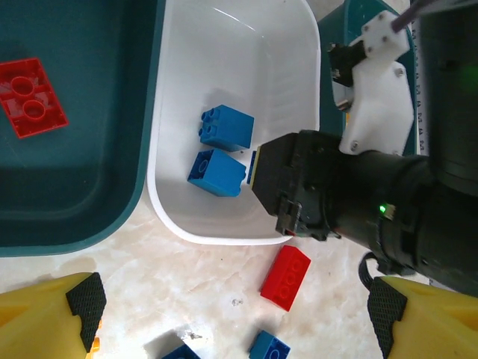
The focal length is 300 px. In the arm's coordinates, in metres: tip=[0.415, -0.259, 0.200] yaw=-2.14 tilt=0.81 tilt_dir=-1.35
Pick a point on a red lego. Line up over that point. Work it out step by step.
Red lego: at (30, 98)
Where the gripper would land: (105, 239)
Offset right in the image ≈ -0.057 m
Offset up in the image ≈ 0.099 m
Image right, in the arm's axes = (cos(yaw), sin(yaw)) = (cos(-2.14), sin(-2.14)) = (-0.539, -0.842)
Image up, in the arm's axes = (-sin(yaw), cos(yaw)) = (0.842, -0.539)
Move = offset right × image right + offset up × image up = -0.057 × (-0.539, -0.842) + 0.099 × (0.842, -0.539) = (0.114, -0.005) m
Goal = tip + move = (0.415, -0.259) + (0.114, -0.005) = (0.529, -0.264) m
Length of the move = √(0.114² + (-0.005)²) = 0.114 m
Lined up before moving (within 0.02 m)? 0.114 ≥ 0.02, so no
